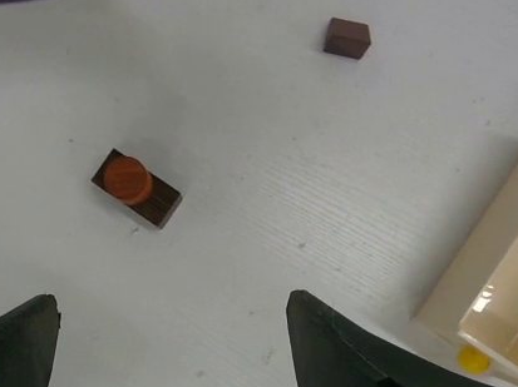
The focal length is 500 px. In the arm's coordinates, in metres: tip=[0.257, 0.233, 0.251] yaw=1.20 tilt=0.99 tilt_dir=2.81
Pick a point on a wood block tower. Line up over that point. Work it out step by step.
Wood block tower: pixel (136, 187)
Spot straight below the gripper: (200, 297)
Error right in the picture ≈ -0.039 m
Error up in the picture ≈ 0.073 m
Picture right, in the arm's axes = (cos(yaw), sin(yaw)) = (cos(1.20), sin(1.20)) = (0.362, 0.932)
Picture up, in the arm's axes = (-sin(yaw), cos(yaw)) = (-0.932, 0.362)
Move = error right × picture right + error up × picture up = -0.039 × (0.362, 0.932) + 0.073 × (-0.932, 0.362) = (-0.082, -0.010) m
New position = tip + move = (0.257, 0.233) + (-0.082, -0.010) = (0.175, 0.223) m
Length of the move = √((-0.082)² + (-0.010)²) = 0.083 m
Lined up before the move (within 0.02 m)? 0.083 ≥ 0.02, so no
